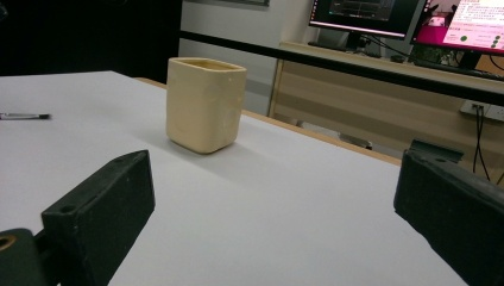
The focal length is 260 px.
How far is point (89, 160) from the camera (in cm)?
28.5
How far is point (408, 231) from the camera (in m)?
0.256
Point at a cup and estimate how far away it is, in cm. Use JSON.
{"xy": [205, 104], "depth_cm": 30.3}
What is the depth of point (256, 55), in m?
1.565
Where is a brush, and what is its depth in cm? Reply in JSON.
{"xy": [23, 117], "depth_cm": 35.3}
